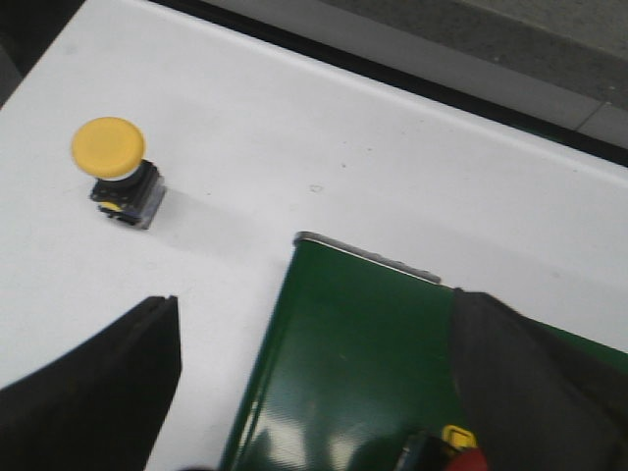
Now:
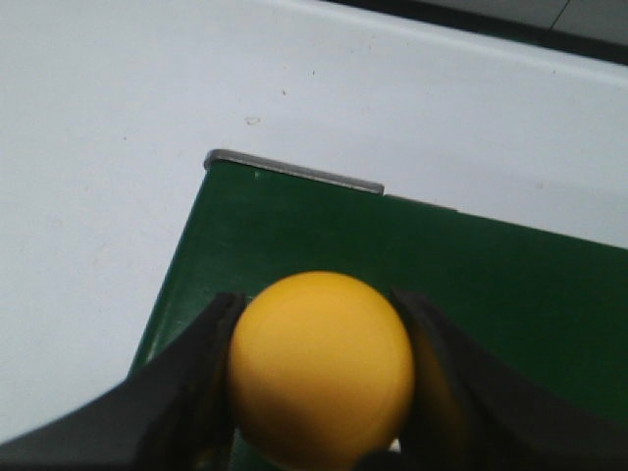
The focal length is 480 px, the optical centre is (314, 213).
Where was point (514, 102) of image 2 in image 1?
[540, 194]
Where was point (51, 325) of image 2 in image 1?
hidden
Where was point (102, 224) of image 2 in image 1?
[186, 271]
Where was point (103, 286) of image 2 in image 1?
[186, 326]
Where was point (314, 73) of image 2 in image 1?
[370, 150]
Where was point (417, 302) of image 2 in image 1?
on the gripper
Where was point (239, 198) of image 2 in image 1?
[325, 278]
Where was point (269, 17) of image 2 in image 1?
[333, 94]
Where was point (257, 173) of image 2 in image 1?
[339, 257]
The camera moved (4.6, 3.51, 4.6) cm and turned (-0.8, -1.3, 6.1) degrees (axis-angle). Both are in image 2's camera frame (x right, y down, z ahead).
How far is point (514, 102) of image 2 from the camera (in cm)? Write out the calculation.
In image 1: (540, 194)
Lens distortion: small
Corrected for the turn = (540, 194) rotated by (0.8, 1.3, -6.1) degrees = (550, 162)
Disparity in y = 162 - 102 = 60 px
Pixels from centre = 162 - 213 = -51 px
Depth = (focal length * move down - pixels from centre * move ahead) / disparity = (480 * 3.51 - (-51) * 4.6) / 60 = (1684.8 - (-234.6)) / 60 = 1919.4 / 60 = 32.0 cm
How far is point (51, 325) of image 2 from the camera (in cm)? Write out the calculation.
In image 1: hidden, so can't triangulate
Depth ≈ 24.5 cm
